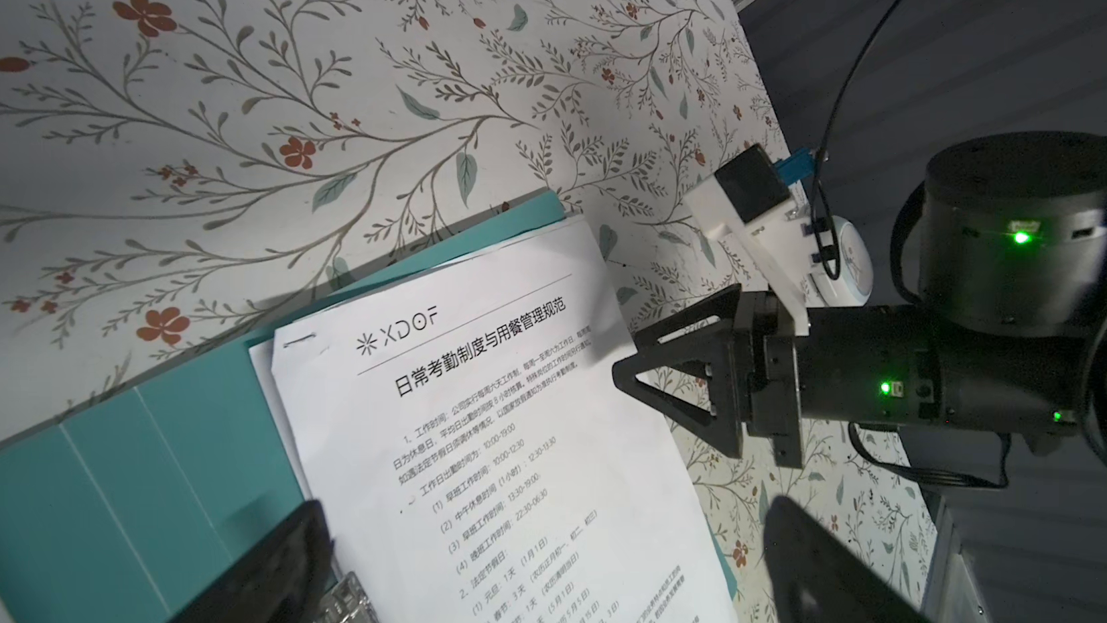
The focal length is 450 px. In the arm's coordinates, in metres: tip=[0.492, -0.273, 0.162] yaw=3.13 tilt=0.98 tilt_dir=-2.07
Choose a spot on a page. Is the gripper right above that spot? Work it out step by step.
Page: pixel (501, 485)
Going straight down, the gripper lands at: (359, 486)
Gap right in the image ≈ 0.075 m
Gap up in the image ≈ -0.002 m
Image right, in the arm's axes = (cos(yaw), sin(yaw)) = (cos(3.13), sin(3.13)) = (-1.000, 0.012)
Image up, in the arm's axes = (-sin(yaw), cos(yaw)) = (-0.012, -1.000)
Move = gap right × image right + gap up × image up = 0.075 × (-1.000, 0.012) + (-0.002) × (-0.012, -1.000) = (-0.075, 0.003) m
Goal = tip + move = (0.492, -0.273) + (-0.075, 0.003) = (0.417, -0.270) m
Length of the move = √((-0.075)² + 0.003²) = 0.075 m
Lined up (within 0.02 m)? 0.075 ≥ 0.02, so no
